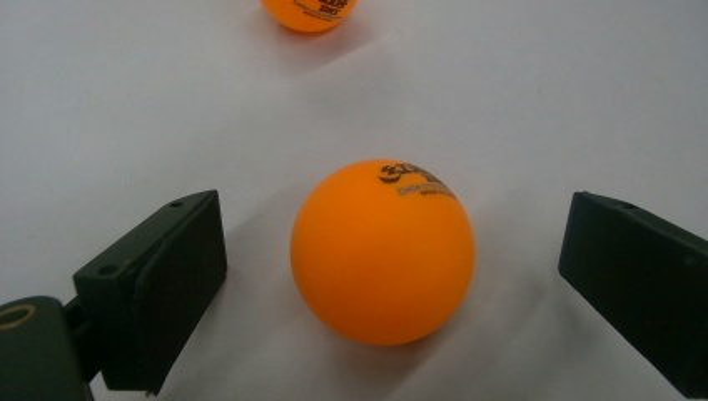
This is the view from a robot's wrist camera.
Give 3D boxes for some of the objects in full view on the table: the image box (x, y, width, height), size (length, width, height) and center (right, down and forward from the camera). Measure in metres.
orange ping pong ball: [291, 160, 183, 186], [0.035, 0.032, 0.038], [0.005, 0.015, 0.081] m

